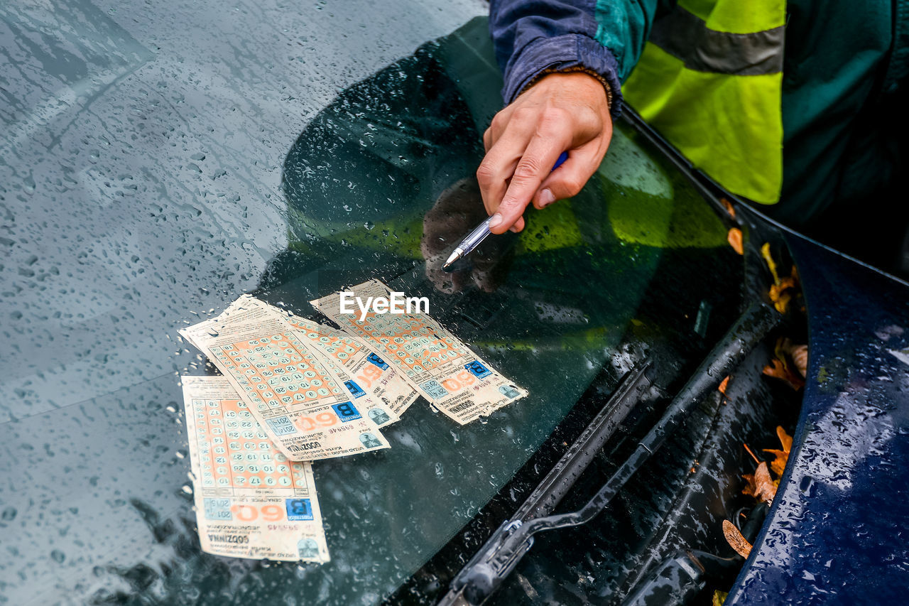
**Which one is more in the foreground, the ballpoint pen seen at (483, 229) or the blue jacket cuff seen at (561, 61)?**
the ballpoint pen

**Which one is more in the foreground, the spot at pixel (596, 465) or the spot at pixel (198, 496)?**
the spot at pixel (198, 496)

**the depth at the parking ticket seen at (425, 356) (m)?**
0.540 m

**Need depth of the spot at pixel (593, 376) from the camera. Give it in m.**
0.576 m

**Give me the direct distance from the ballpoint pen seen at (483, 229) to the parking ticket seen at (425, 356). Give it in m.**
0.122 m

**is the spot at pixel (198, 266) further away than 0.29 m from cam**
yes

